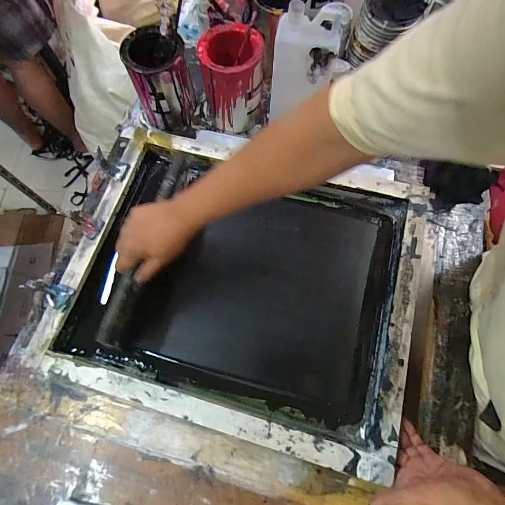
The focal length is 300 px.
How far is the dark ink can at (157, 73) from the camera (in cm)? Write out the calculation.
Edges: (148, 25), (172, 133)
True size: about 21.2 cm
Size in the image = sqrt((172 - 148)^2 + (133 - 25)^2) = 111 px
Distance = focal length * true size / size in the image = 300 * 21.2 / 111 = 57.3 cm
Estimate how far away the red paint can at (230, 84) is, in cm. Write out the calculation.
Edges: (233, 22), (232, 133)
True size: about 20.6 cm
Size in the image = sqrt((233 - 232)^2 + (133 - 22)^2) = 111 px
Distance = focal length * true size / size in the image = 300 * 20.6 / 111 = 55.7 cm
